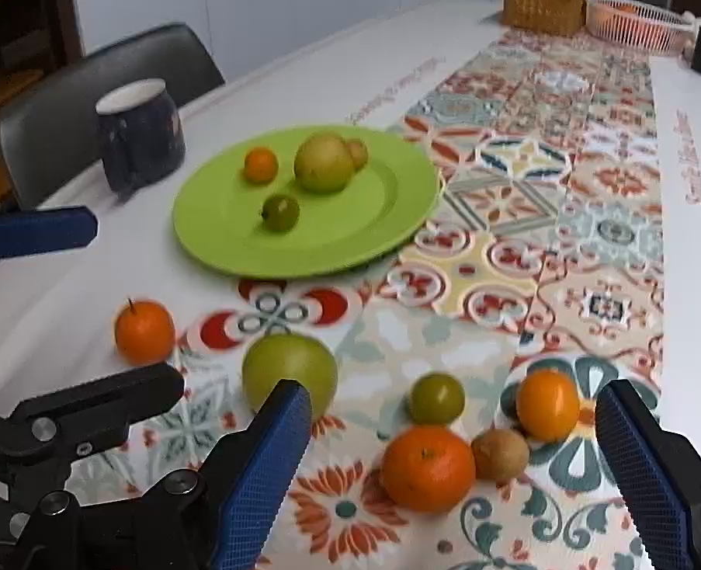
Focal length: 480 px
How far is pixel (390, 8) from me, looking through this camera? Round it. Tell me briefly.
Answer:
The camera is 182 cm from pixel (390, 8).
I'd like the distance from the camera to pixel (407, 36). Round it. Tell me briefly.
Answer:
Close to 80 cm.
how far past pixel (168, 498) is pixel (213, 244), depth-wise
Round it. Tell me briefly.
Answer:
It's 26 cm farther away.
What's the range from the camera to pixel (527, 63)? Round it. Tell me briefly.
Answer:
Estimated at 66 cm.
